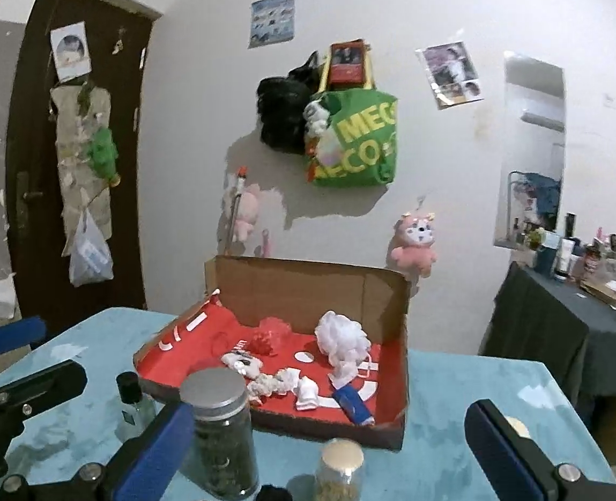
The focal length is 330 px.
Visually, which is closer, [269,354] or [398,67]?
[269,354]

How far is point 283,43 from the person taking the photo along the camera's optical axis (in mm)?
1269

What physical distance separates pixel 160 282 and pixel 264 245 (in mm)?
706

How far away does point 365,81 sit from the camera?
44.46 inches

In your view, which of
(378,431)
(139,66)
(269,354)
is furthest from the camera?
(139,66)

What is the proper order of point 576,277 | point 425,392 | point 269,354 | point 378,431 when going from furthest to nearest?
1. point 576,277
2. point 269,354
3. point 425,392
4. point 378,431

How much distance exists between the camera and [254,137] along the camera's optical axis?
1392 millimetres

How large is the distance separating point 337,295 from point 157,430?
496mm

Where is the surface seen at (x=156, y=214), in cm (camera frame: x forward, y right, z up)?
(160.9, -79.5, 21.3)

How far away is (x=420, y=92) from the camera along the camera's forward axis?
117.9cm

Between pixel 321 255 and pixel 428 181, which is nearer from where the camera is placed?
pixel 428 181

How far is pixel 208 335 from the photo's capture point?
0.539 meters

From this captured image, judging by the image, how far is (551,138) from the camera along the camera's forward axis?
41.57 inches

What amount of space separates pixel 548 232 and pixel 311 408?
1171mm

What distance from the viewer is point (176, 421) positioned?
88 millimetres

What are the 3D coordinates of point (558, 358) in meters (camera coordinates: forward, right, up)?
(0.671, 0.688, -0.264)

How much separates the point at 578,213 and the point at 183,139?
185.1cm

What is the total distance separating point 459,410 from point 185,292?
5.050 feet

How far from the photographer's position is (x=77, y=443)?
0.921ft

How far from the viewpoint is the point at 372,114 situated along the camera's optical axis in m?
1.108

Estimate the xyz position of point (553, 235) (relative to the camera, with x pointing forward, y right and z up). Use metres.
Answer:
(1.025, 0.947, 0.104)

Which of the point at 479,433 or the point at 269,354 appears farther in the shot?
the point at 269,354

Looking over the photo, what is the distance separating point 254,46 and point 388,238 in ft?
3.539
